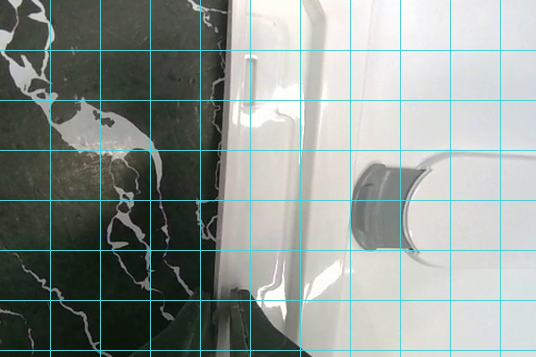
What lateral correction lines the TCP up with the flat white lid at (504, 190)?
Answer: 10.3 cm right
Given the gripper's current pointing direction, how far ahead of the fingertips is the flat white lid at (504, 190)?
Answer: 3.1 cm
